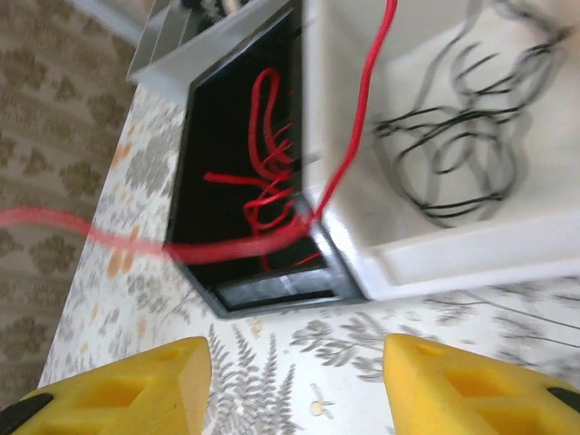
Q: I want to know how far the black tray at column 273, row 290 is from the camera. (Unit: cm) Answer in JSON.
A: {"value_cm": 21.0}
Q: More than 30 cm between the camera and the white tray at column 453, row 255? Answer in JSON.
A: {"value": false}
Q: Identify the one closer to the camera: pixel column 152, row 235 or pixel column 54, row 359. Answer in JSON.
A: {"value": "pixel column 152, row 235"}
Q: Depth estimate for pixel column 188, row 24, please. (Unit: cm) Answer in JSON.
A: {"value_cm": 33.3}
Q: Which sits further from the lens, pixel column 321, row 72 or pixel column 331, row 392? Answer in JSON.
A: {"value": "pixel column 331, row 392"}
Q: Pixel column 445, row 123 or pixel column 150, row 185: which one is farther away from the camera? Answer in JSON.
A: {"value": "pixel column 150, row 185"}
